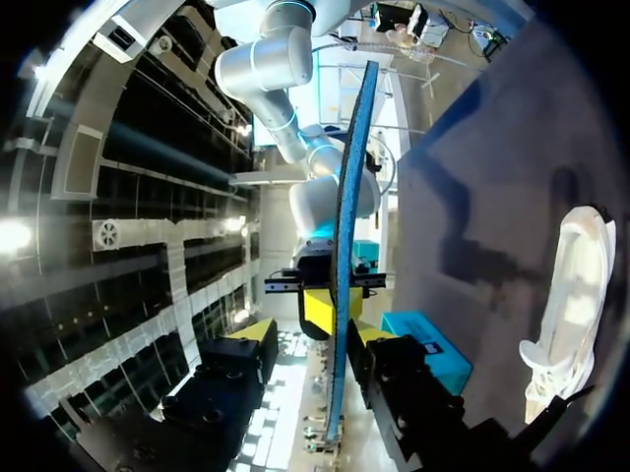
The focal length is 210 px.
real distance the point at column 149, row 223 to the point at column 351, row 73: 17.1 ft
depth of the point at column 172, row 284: 15.1 ft
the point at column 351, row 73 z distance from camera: 7.7 ft
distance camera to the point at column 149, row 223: 12.6 ft
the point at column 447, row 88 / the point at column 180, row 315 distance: 22.7 ft
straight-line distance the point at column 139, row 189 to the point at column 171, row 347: 13.4 ft
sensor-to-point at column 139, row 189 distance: 11.4 ft
